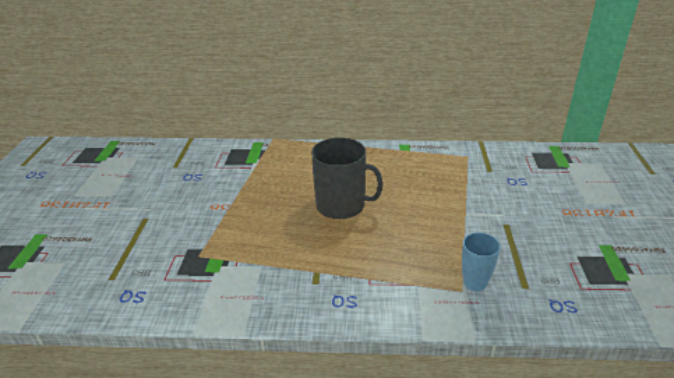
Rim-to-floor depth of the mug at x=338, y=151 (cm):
11.2
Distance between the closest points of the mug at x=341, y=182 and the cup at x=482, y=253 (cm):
19.8
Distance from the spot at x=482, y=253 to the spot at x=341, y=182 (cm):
26.5
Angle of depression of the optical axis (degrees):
35
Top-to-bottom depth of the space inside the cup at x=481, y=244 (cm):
7.7
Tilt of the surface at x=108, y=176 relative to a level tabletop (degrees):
0
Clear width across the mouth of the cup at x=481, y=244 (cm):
5.1
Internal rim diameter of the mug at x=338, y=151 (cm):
9.3
